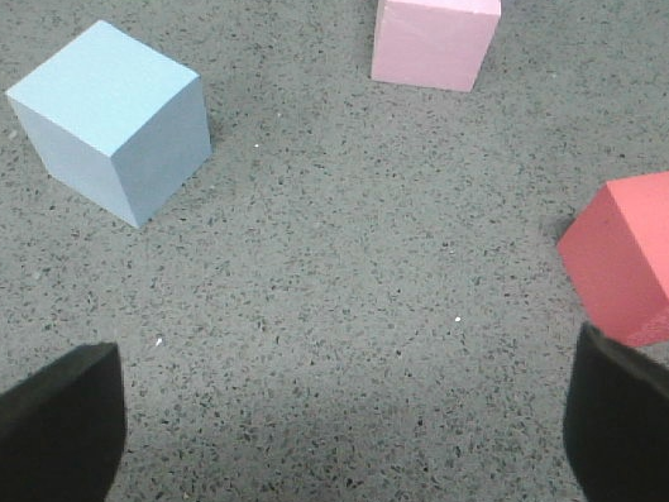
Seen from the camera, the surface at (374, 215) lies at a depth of 33.1 cm.
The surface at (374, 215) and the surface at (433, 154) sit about 5.5 cm from each other.
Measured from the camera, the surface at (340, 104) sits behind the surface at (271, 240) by 4.8 cm.
